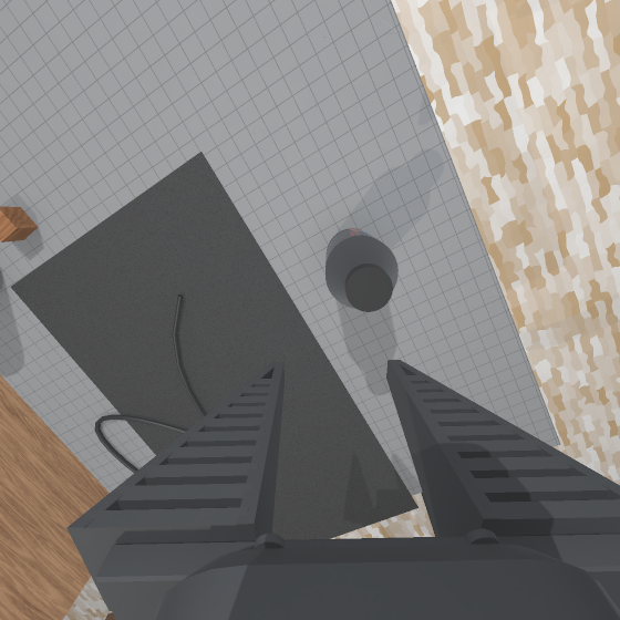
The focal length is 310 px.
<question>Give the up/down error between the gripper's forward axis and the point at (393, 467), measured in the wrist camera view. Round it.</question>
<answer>31 cm down.</answer>
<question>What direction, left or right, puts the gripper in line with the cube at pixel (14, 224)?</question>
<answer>Left.</answer>
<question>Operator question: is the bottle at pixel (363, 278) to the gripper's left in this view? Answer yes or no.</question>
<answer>No.</answer>
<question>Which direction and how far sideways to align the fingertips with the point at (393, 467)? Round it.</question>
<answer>11 cm to the right.</answer>
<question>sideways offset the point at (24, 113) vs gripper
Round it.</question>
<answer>31 cm to the left.</answer>
